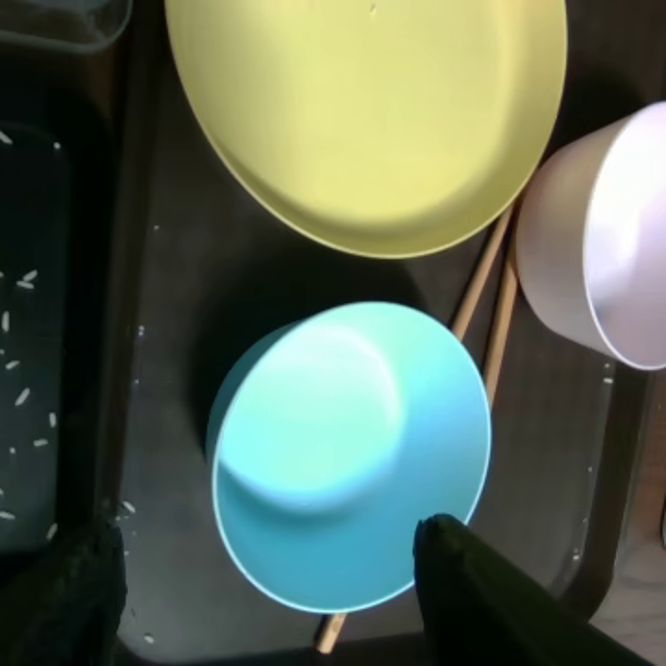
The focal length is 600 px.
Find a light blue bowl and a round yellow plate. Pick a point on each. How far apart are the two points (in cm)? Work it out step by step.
Light blue bowl: at (348, 433), depth: about 26.7 cm
Round yellow plate: at (374, 102), depth: about 25.8 cm
Gap across the image: about 14.4 cm
Depth gap = 26.7 - 25.8 = 0.9 cm
Total distance = sqrt(gap across the image^2 + depth gap^2) = sqrt(14.4^2 + 0.9^2) = 14.4 cm
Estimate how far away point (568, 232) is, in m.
0.254
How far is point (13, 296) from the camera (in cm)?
21.5
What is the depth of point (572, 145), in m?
0.278
